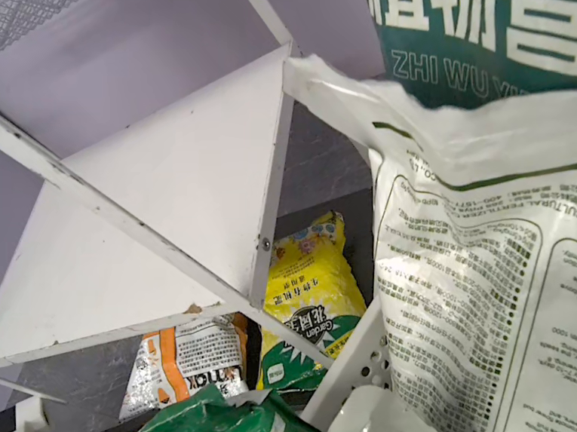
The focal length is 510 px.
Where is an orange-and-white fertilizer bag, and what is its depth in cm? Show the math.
Position in the image: (178, 365)
Edges: (128, 378), (243, 350)
Apparent size = sqrt((243 - 128)^2 + (378 - 350)^2) = 118 px
Actual size ≈ 10.6 cm
Distance = focal length * actual size / apparent size = 510 * 10.6 / 118 = 45.8 cm
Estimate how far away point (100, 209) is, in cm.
21.1
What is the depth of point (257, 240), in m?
0.28
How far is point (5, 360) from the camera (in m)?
0.36
